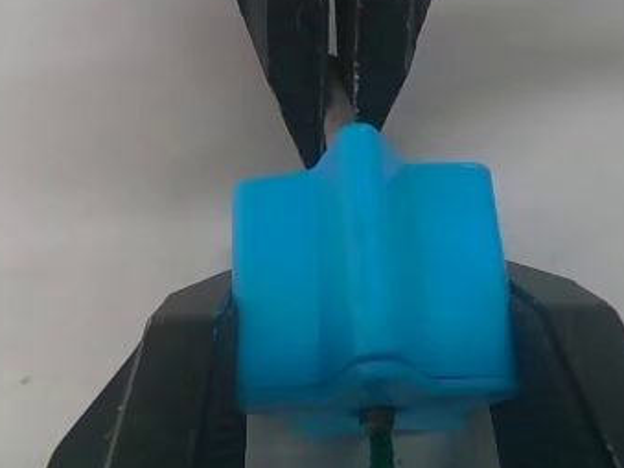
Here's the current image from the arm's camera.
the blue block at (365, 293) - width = 0.03 metres
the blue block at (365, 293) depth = 0.07 metres
